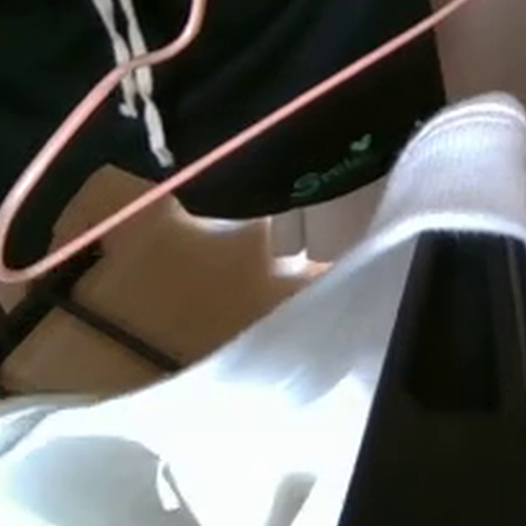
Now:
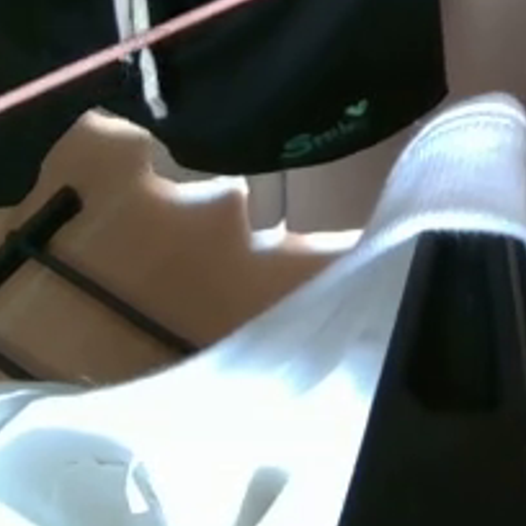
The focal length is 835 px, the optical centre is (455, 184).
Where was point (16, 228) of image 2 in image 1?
[41, 277]
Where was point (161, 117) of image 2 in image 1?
[168, 165]
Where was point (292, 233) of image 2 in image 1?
[313, 261]
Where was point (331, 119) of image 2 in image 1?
[336, 156]
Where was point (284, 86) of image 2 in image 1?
[288, 128]
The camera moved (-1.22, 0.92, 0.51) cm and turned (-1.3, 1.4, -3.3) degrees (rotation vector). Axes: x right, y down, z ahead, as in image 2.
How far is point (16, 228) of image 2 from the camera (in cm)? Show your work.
Same point in image 1: (41, 277)
Lens distortion: too large to triangulate
Depth by eye ≈ 134.1 cm
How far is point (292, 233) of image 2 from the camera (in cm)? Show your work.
Same point in image 1: (313, 261)
Lens distortion: small
With the camera's turn undone = (313, 261) rotated by (1.3, -1.4, 3.3) degrees = (289, 233)
Disparity in x = 289 - 292 = -3 px, too small to triangulate
Depth by eye ≈ 142.8 cm
